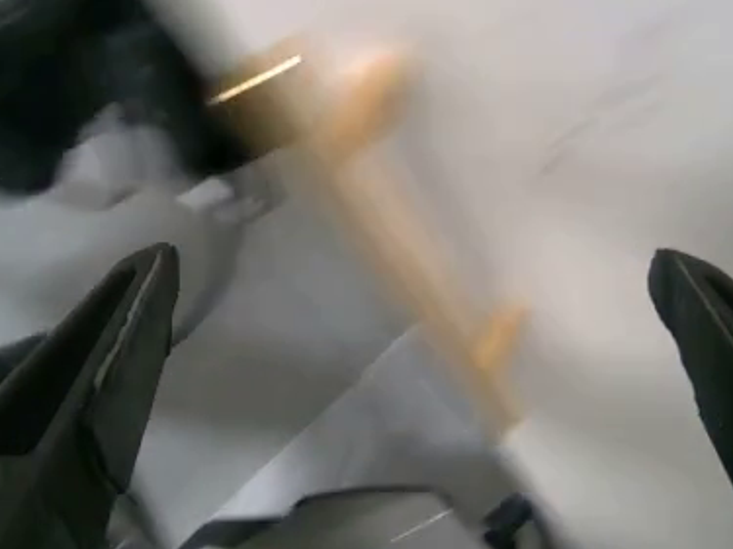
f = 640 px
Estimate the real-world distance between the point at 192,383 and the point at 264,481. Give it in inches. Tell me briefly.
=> The distance separating the point at 192,383 and the point at 264,481 is roughly 9.2 inches.
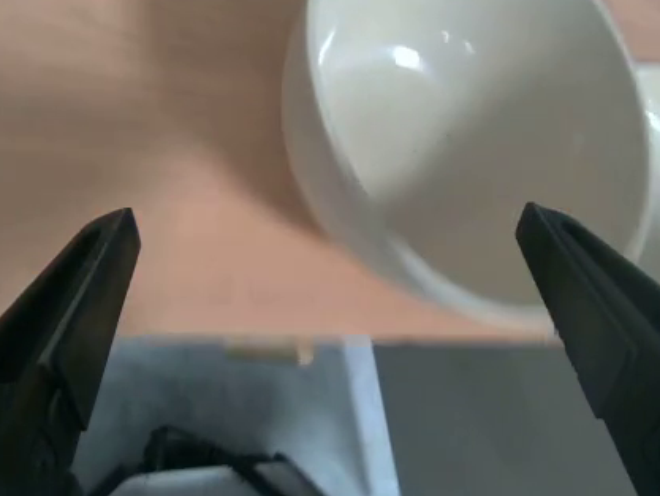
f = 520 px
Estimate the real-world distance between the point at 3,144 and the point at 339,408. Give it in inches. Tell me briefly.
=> The distance separating the point at 3,144 and the point at 339,408 is roughly 38.5 inches.
